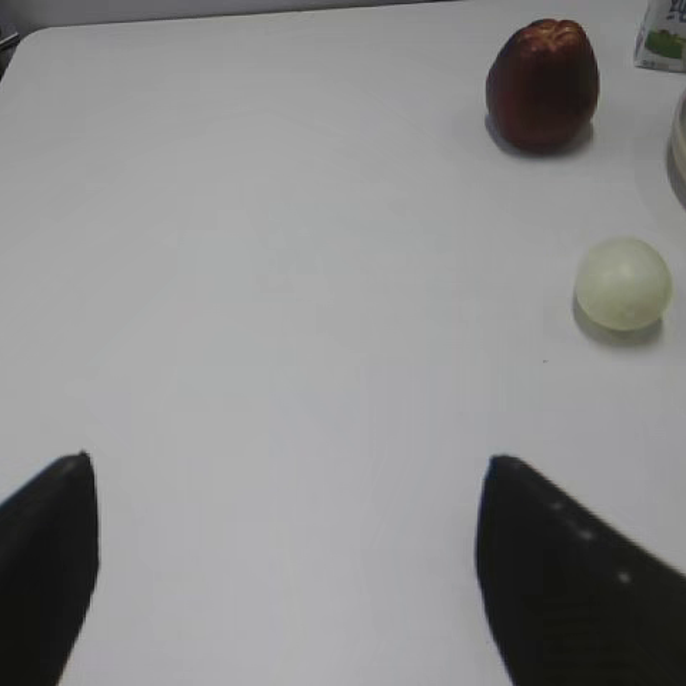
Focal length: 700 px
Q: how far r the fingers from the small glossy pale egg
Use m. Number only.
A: 0.336
